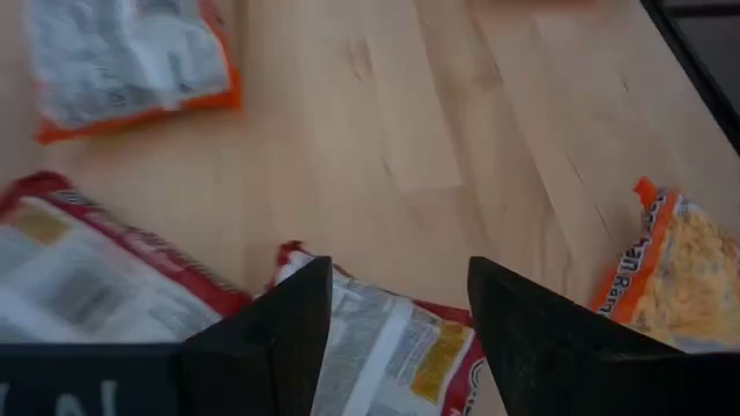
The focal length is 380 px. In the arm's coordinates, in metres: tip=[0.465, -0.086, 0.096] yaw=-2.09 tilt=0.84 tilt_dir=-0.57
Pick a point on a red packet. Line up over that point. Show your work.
Red packet: pixel (393, 348)
Spot straight below the gripper: (388, 321)
Offset right in the picture ~ 0.003 m
Offset up in the picture ~ -0.011 m
Picture right, in the arm's axes = (cos(yaw), sin(yaw)) = (cos(-2.09), sin(-2.09)) = (-0.496, -0.868)
Picture up, in the arm's axes = (-sin(yaw), cos(yaw)) = (0.868, -0.496)
Move = offset right * picture right + offset up * picture up = 0.003 * (-0.496, -0.868) + (-0.011) * (0.868, -0.496) = (-0.011, 0.003) m
New position = tip + move = (0.465, -0.086) + (-0.011, 0.003) = (0.454, -0.083) m
Distance to move = sqrt((-0.011)**2 + 0.003**2) = 0.011 m
Lined up already (within 0.02 m)? 0.011 < 0.02, so yes
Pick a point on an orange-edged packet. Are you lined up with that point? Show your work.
Orange-edged packet: pixel (128, 58)
Spot straight below the gripper: (388, 321)
Offset right in the picture ~ -0.141 m
Offset up in the picture ~ 0.135 m
Picture right, in the arm's axes = (cos(yaw), sin(yaw)) = (cos(-2.09), sin(-2.09)) = (-0.496, -0.868)
Picture up, in the arm's axes = (-sin(yaw), cos(yaw)) = (0.868, -0.496)
Move = offset right * picture right + offset up * picture up = -0.141 * (-0.496, -0.868) + 0.135 * (0.868, -0.496) = (0.187, 0.055) m
New position = tip + move = (0.465, -0.086) + (0.187, 0.055) = (0.652, -0.031) m
Distance to move = sqrt(0.187**2 + 0.055**2) = 0.195 m
Lined up (within 0.02 m)? 0.195 >= 0.02, so no
